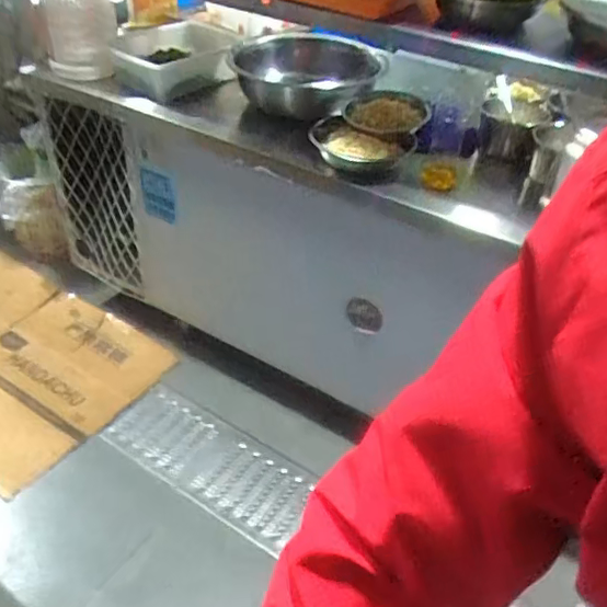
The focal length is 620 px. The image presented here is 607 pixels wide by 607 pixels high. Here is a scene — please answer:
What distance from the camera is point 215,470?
5.627 feet

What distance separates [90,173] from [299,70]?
0.69 m

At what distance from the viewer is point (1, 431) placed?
67.88 inches

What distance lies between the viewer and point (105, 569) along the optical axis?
142.2 centimetres

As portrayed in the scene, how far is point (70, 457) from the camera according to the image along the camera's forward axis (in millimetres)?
1709

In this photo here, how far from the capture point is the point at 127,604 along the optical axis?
135.9 centimetres

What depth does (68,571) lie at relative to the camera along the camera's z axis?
141.5cm

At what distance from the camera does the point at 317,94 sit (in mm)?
1388

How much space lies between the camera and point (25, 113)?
2.22m

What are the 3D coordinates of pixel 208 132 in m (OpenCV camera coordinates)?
(-0.237, -0.430, 1.560)

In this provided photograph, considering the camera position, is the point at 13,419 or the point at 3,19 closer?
the point at 13,419

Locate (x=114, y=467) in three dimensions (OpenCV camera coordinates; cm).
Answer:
(-51.8, 44.9, 170.7)

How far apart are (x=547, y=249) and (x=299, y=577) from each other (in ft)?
0.78

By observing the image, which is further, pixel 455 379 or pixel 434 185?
pixel 434 185

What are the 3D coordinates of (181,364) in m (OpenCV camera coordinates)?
(-0.394, 0.196, 2.008)

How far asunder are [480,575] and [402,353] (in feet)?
4.06

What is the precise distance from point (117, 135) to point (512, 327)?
158.8 centimetres

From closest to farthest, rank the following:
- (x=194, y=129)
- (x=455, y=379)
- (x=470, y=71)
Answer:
(x=455, y=379)
(x=470, y=71)
(x=194, y=129)

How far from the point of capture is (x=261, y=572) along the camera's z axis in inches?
58.56

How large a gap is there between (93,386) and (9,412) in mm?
289

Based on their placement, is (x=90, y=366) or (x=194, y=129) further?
(x=90, y=366)

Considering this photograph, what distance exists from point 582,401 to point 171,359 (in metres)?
1.88

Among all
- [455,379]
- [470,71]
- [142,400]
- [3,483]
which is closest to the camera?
[455,379]
